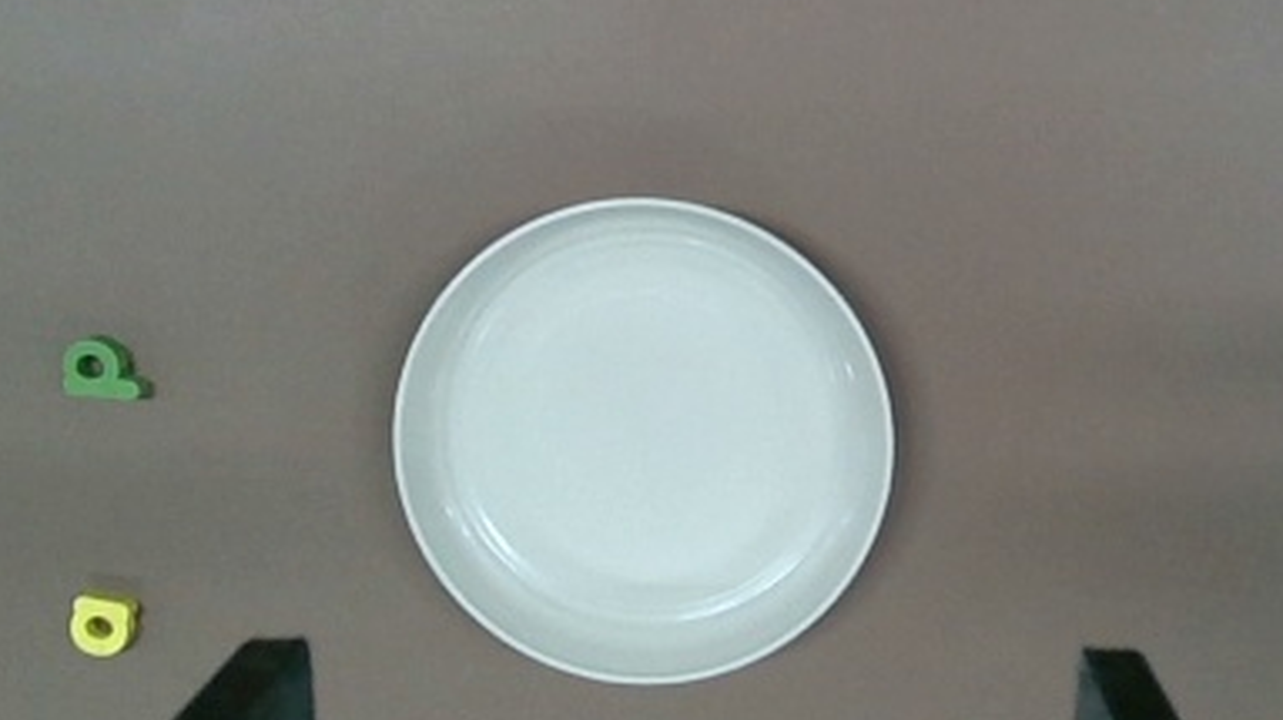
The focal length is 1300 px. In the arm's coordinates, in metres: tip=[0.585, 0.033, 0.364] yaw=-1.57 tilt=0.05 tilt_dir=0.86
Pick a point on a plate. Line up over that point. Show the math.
Plate: at (644, 426)
Where the gripper would land: (789, 283)
Error right in the picture: about -0.060 m
Error up in the picture: about -0.062 m
Picture right, in the arm's axes = (cos(yaw), sin(yaw)) = (cos(-1.57), sin(-1.57)) = (0.001, -1.000)
Picture up, in the arm's axes = (-sin(yaw), cos(yaw)) = (1.000, 0.001)
Move = error right * picture right + error up * picture up = -0.060 * (0.001, -1.000) + (-0.062) * (1.000, 0.001) = (-0.062, 0.060) m
Goal = tip + move = (0.585, 0.033) + (-0.062, 0.060) = (0.523, 0.093) m
Length of the move = sqrt((-0.062)^2 + 0.060^2) = 0.086 m
Lined up before moving (within 0.02 m)? 0.086 >= 0.02, so no
